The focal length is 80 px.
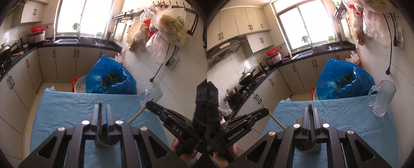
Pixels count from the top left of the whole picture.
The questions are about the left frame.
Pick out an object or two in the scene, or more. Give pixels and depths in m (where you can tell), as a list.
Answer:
- round metal cup [107,141]
- blue plastic bag [111,78]: 0.756 m
- brown chopstick [100,116]
- white perforated tray [81,85]: 0.778 m
- blue cloth [64,106]: 0.350 m

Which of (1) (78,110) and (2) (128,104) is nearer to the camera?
(1) (78,110)

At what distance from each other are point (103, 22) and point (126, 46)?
35.73 inches

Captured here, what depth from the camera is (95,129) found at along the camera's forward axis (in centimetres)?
7.4

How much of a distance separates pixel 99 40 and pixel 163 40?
54.34 inches

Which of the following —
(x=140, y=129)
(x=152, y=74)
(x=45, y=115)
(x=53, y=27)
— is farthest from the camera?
(x=53, y=27)

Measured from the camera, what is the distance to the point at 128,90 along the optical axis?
61.5 centimetres

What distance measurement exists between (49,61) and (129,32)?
1.332 m

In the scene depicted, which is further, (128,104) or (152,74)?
(152,74)

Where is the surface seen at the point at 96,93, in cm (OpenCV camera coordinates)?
(-3.8, 4.3, 45.8)

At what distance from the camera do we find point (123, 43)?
1118 mm

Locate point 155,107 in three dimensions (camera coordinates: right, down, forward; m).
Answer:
(0.105, 0.042, 0.128)

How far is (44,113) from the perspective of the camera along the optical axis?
0.283 m

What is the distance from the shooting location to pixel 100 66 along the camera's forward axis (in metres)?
0.625

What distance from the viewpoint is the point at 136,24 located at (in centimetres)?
65.8

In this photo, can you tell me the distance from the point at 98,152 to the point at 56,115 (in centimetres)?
24.0

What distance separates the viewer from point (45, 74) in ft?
4.060

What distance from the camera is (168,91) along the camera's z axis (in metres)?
0.445
